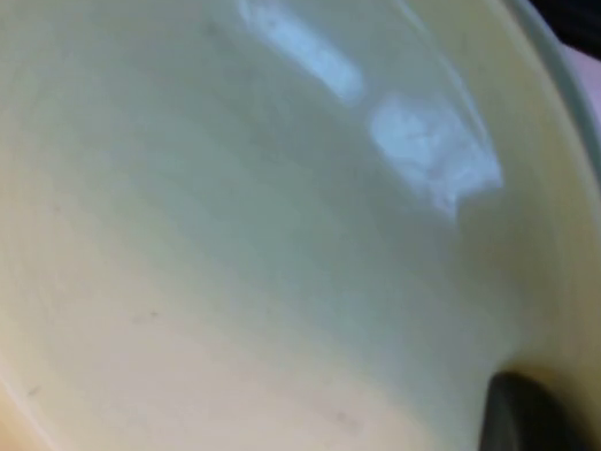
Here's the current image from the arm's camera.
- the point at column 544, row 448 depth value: 9.1 centimetres
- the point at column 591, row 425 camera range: 10.4 centimetres
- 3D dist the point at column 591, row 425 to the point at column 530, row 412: 1.1 centimetres
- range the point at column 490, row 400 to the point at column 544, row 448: 2.2 centimetres
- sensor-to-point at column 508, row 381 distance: 11.0 centimetres
